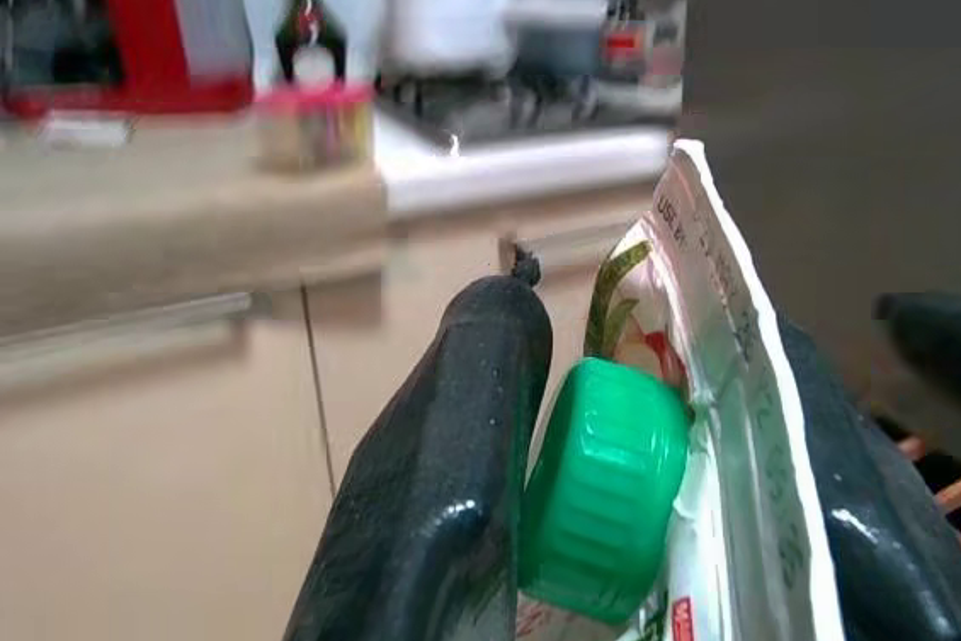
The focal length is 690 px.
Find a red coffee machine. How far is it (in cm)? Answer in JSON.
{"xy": [114, 17], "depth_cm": 77.0}
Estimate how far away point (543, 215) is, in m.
0.690
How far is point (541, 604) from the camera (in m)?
0.091
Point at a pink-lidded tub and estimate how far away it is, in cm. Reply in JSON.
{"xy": [312, 128], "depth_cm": 56.8}
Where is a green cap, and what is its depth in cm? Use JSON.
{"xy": [606, 476], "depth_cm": 8.1}
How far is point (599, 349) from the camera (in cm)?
12.0
